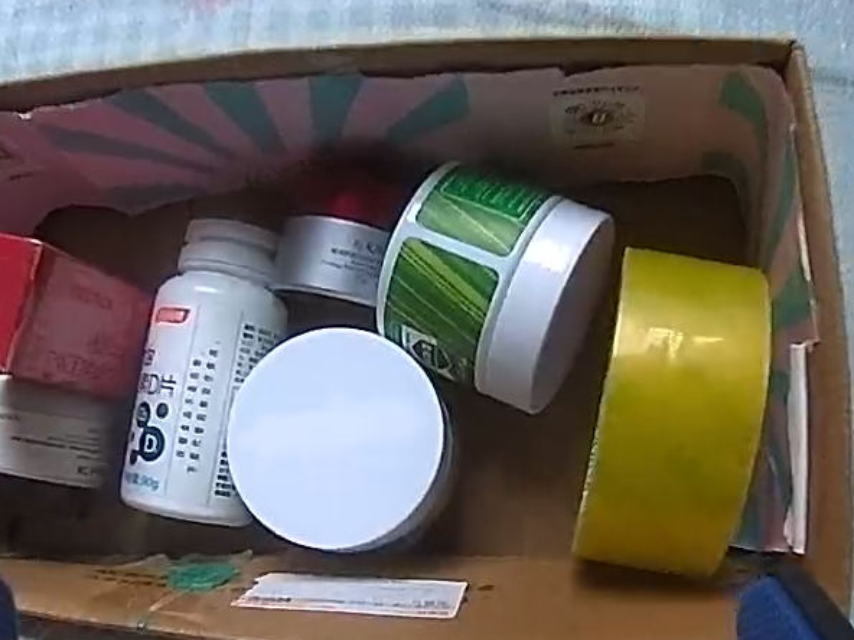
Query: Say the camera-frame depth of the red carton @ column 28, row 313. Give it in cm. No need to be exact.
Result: 25 centimeters
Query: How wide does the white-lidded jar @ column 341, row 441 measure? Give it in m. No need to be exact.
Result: 0.07 meters
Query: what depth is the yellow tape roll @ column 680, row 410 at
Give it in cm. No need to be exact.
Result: 21 centimeters
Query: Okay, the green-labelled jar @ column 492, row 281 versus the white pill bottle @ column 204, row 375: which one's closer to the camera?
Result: the green-labelled jar
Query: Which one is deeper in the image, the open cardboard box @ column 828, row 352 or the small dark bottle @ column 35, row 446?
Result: the small dark bottle
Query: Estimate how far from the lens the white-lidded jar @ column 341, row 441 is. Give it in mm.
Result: 267 millimeters
